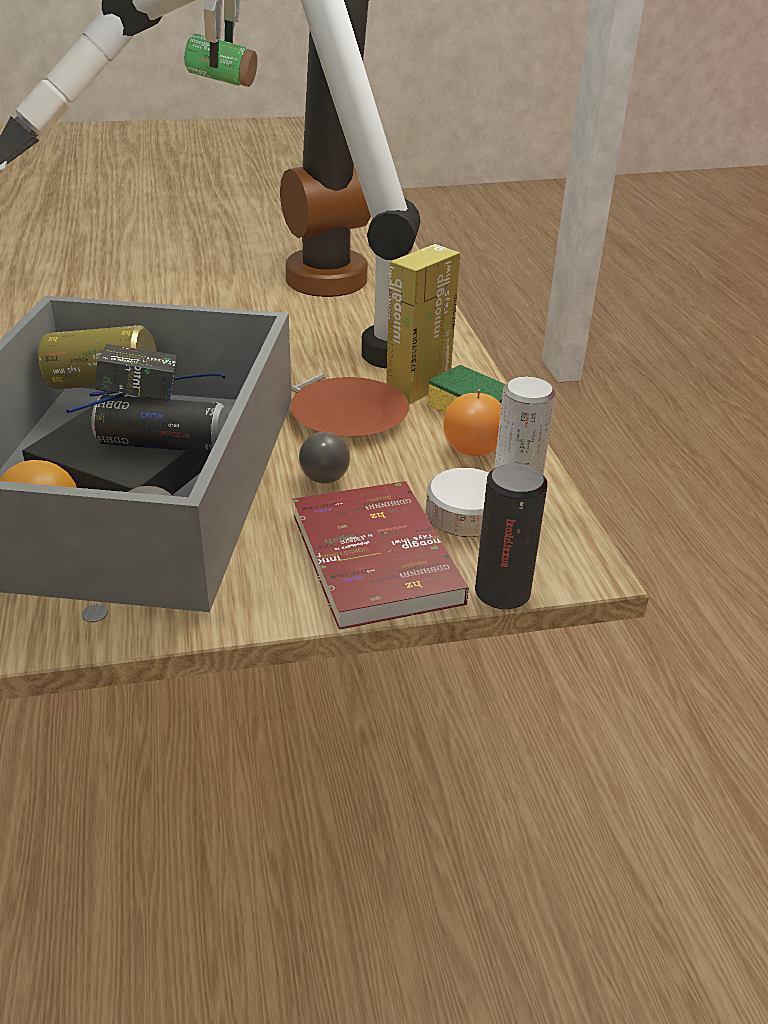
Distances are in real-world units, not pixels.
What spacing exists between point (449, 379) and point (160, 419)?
37.6 centimetres

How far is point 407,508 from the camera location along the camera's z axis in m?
0.970

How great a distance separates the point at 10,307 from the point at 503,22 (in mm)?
3030

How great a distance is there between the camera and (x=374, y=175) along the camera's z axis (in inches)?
44.69

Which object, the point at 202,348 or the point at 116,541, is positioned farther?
the point at 202,348

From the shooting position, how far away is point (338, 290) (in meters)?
1.452

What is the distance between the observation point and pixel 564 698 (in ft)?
5.427

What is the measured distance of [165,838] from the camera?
140.4cm

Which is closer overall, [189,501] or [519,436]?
[189,501]

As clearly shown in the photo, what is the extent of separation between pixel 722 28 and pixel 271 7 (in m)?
1.938

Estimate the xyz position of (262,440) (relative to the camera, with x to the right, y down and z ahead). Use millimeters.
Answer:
(-133, -78, 1033)

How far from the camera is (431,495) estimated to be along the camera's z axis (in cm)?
97.1

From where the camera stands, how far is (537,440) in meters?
0.963

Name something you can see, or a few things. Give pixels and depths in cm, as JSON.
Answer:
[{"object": "can", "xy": [158, 423], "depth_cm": 97.4}, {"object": "jar", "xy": [229, 61], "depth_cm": 160.2}]

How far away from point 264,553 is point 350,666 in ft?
2.636

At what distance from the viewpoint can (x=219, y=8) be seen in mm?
1536

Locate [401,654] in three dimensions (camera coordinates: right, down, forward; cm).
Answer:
(3.2, 26.2, 173.2)

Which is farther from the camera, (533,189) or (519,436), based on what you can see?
(533,189)
